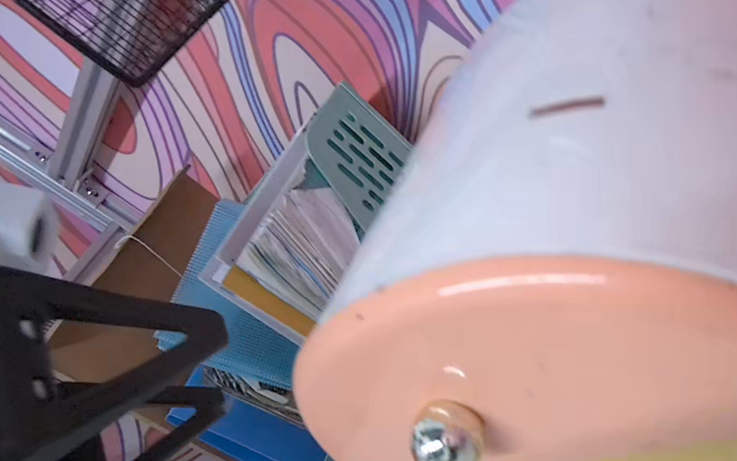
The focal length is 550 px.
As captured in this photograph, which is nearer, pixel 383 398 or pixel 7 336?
pixel 383 398

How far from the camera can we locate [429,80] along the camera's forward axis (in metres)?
0.55

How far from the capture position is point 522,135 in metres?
0.15

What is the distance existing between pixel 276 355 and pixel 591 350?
429mm

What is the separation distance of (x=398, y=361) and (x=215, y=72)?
0.56m

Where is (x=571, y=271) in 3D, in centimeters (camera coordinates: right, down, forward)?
(4.3, 0.8, 10.9)

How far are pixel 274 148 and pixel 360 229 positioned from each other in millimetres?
253

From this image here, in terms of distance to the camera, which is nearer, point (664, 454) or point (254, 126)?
point (664, 454)

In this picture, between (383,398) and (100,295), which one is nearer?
(383,398)

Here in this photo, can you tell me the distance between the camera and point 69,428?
21.2 cm

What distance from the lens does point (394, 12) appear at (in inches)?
20.83

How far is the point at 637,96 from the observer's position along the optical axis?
14.2 centimetres

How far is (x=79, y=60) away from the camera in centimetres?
71.3

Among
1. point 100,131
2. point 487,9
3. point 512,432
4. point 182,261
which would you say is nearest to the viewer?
point 512,432

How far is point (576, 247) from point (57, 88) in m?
0.76

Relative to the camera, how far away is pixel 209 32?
0.63 meters

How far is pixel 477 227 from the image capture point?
13.5 centimetres

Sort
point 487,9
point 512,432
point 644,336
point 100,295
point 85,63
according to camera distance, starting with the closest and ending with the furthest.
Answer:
point 644,336
point 512,432
point 100,295
point 487,9
point 85,63

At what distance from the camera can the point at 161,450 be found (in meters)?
0.32

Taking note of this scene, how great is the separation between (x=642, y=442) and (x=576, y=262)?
0.177ft

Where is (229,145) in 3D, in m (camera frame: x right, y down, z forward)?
(-0.151, -0.085, 0.713)

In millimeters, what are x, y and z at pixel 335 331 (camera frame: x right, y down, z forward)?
(-9, 28, 165)

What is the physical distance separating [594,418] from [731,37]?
11.4cm
